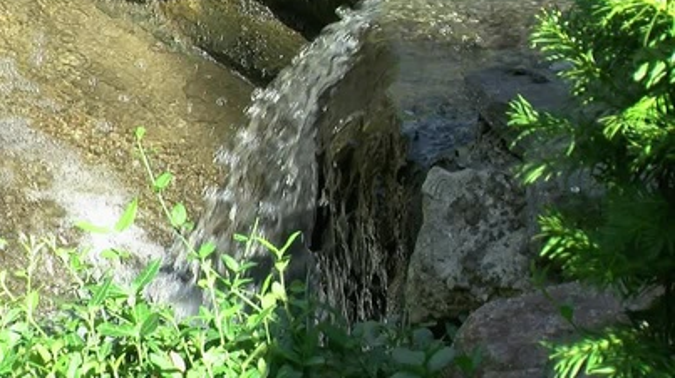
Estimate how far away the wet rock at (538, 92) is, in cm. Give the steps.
Opposite edges: (469, 96), (569, 96)
Physical size ≈ 29.2 cm
Apparent size = 569 - 469 = 100 px
Focal length ≈ 1430 px
Distance from the camera = focal length * physical size / apparent size = 1430 * 29.2 / 100 = 417.6 cm
